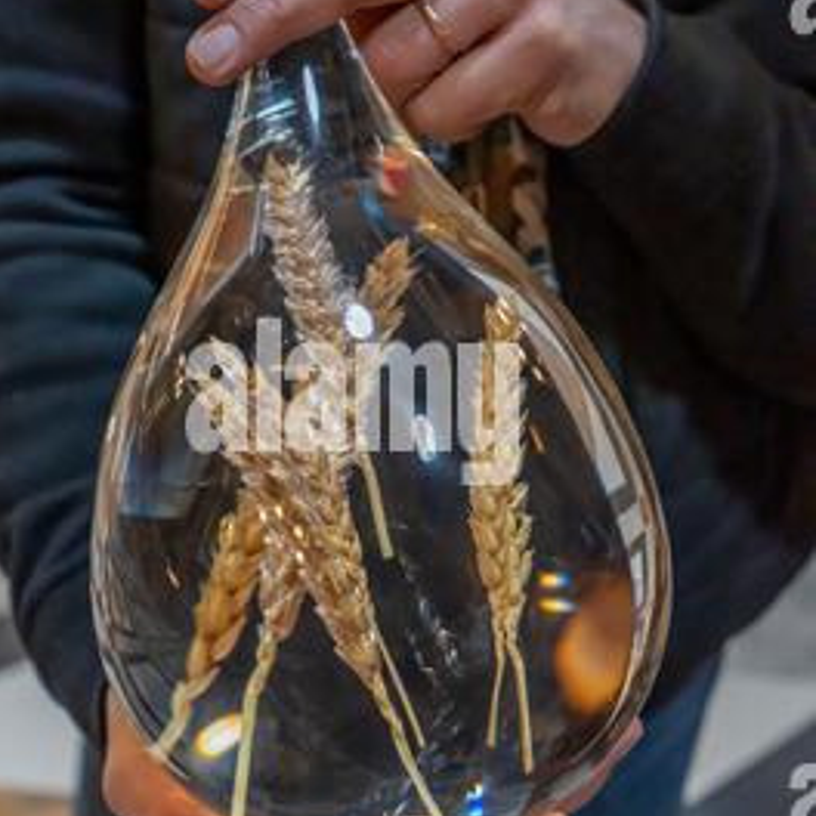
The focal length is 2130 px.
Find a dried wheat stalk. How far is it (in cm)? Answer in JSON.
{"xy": [323, 554], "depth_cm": 67.6}
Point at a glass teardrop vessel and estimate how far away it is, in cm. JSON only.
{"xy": [366, 499], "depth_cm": 68.5}
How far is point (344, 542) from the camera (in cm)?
67.7
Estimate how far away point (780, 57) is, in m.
0.813
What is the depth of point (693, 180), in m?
0.771
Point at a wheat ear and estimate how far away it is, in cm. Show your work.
Location: (502, 511)
Edges: (502, 301), (527, 771)
Apparent size = sqrt((527 - 502)^2 + (771 - 301)^2) = 471 px
Physical size: about 15.2 cm
Distance from the camera = focal length * physical size / apparent size = 2130 * 15.2 / 471 = 68.7 cm
